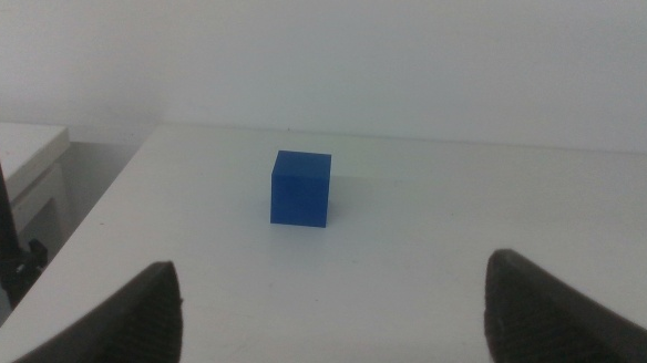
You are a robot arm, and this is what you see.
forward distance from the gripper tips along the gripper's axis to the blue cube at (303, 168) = 31.5 cm.
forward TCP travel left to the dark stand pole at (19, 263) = 29.3 cm.
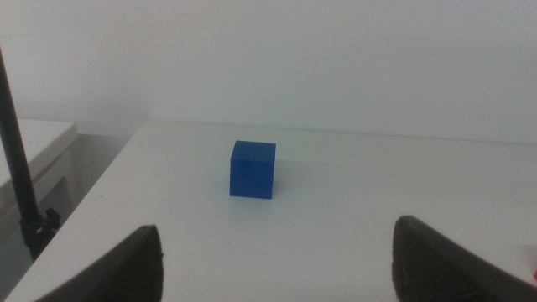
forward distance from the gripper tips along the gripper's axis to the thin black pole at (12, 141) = 29.5 cm.
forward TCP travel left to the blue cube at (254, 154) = 31.5 cm.
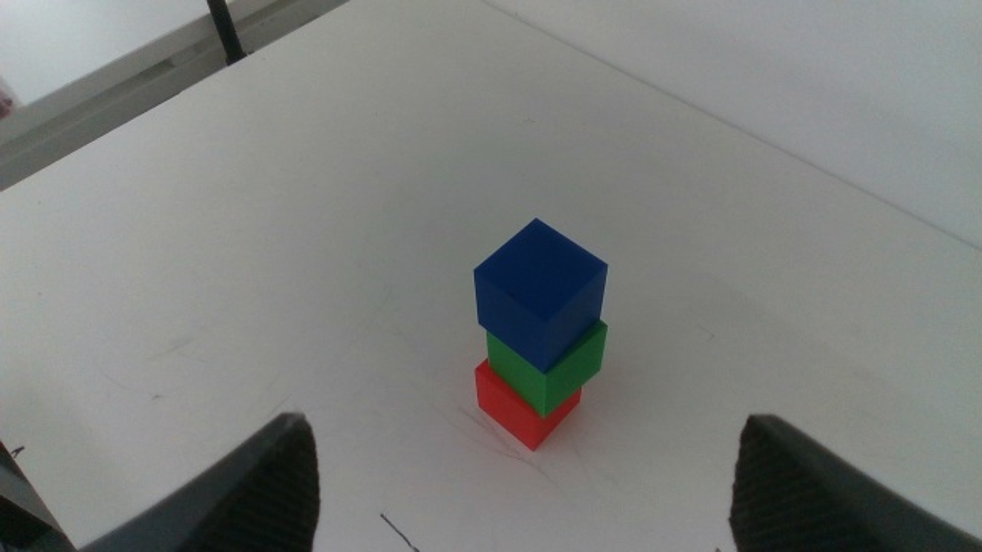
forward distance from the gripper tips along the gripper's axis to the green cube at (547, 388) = 23.6 cm.
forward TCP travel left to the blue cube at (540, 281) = 22.0 cm.
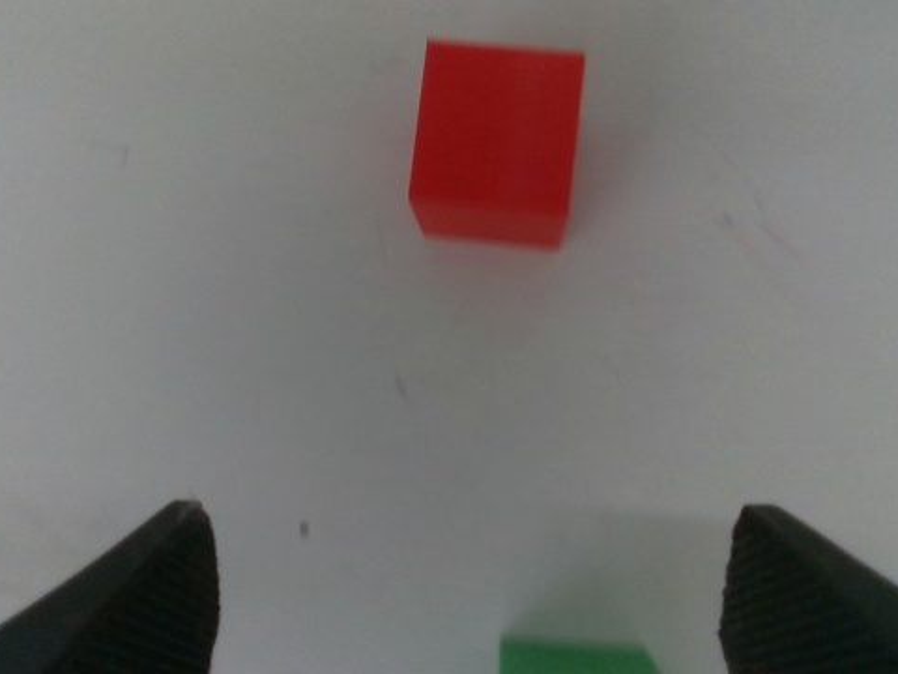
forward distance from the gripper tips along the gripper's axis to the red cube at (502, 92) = 16.2 cm.
